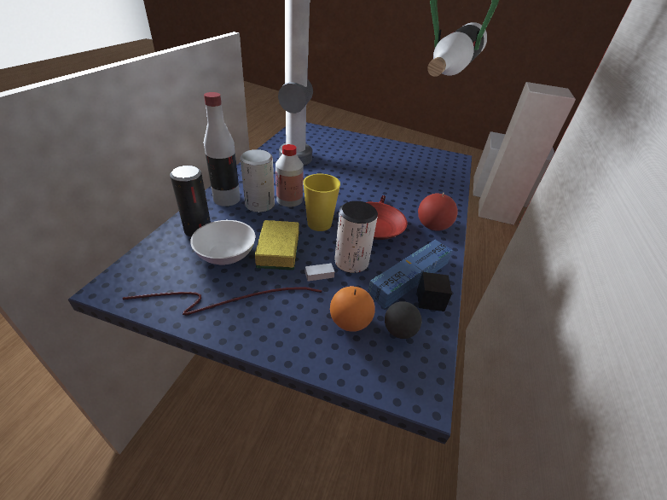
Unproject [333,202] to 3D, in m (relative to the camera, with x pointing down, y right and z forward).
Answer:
(-0.095, -0.001, 0.712)

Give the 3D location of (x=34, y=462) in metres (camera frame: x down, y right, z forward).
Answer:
(0.642, -0.902, 1.073)

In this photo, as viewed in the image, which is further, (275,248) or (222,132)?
(222,132)

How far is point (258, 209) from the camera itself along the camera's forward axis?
2.561 ft

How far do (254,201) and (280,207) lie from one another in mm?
66

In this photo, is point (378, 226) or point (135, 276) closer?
point (135, 276)

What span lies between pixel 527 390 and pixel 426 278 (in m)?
0.43

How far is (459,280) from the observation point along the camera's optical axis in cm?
66.9

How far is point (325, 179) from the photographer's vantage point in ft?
2.43

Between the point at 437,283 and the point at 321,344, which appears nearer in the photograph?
the point at 321,344

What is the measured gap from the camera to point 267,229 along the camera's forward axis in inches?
27.17

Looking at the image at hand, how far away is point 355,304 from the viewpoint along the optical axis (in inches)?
20.58

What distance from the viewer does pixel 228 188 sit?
2.543ft

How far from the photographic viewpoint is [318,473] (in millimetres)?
1102

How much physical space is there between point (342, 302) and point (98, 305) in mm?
387

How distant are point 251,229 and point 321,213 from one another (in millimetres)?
143

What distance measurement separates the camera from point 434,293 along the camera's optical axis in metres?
0.58
